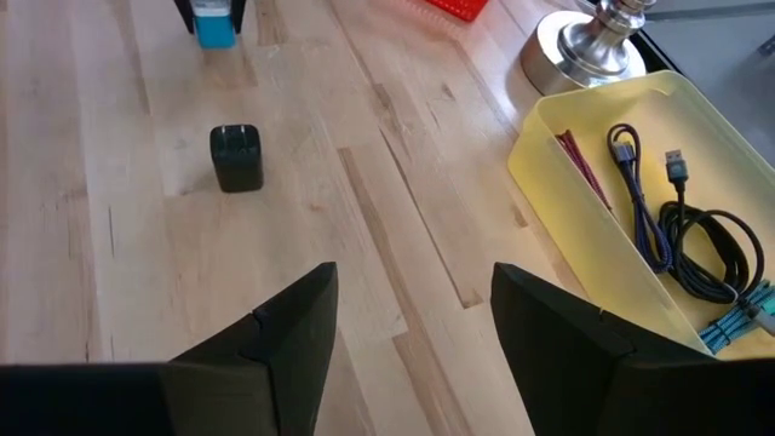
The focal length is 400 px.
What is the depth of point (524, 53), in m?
0.420
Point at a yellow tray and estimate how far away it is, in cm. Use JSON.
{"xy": [655, 102], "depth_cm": 38.7}
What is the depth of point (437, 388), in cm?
25.1
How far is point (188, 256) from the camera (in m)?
0.260
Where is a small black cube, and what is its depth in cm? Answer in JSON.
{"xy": [235, 141], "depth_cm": 26.0}
